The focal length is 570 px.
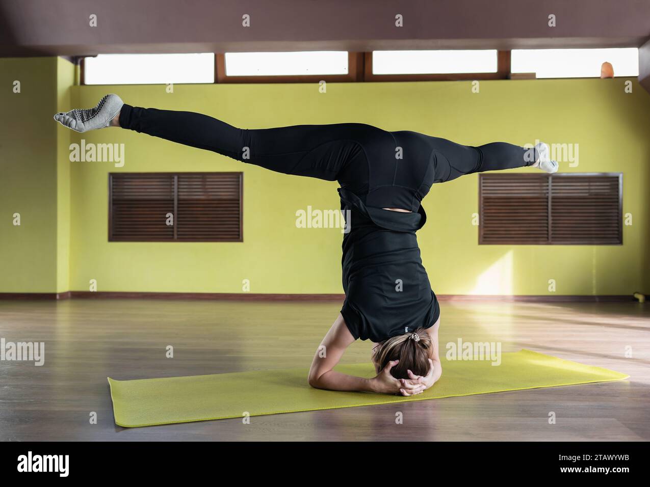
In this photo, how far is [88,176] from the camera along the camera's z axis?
23.9ft

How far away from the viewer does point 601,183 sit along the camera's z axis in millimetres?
6936

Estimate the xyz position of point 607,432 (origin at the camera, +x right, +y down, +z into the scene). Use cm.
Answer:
(104, 70, 211)

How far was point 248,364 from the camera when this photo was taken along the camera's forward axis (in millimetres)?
3370

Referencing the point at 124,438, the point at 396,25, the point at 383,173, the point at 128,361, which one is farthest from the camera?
the point at 396,25

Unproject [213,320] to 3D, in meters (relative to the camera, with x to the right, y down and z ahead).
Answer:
(-1.04, 0.72, 5.32)

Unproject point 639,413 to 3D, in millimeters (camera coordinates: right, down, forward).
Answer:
(1280, 694, 2342)

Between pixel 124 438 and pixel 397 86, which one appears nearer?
pixel 124 438

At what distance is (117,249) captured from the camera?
23.9 feet

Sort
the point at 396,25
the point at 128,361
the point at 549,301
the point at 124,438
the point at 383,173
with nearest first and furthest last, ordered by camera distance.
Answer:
the point at 124,438, the point at 383,173, the point at 128,361, the point at 396,25, the point at 549,301

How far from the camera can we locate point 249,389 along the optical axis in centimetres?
274

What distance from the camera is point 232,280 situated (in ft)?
23.6

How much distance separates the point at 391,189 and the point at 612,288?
17.9 feet

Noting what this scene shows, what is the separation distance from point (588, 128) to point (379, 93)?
2553 millimetres

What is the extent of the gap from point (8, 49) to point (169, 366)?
13.7 feet

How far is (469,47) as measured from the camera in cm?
536

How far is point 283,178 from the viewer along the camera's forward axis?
715cm

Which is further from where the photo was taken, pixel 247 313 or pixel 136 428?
pixel 247 313

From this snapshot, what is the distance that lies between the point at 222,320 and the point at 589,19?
167 inches

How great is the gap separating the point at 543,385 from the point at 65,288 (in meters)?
6.18

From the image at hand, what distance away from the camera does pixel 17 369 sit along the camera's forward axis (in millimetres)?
3170

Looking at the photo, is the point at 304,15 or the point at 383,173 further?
the point at 304,15

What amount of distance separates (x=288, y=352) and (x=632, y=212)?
5.16m
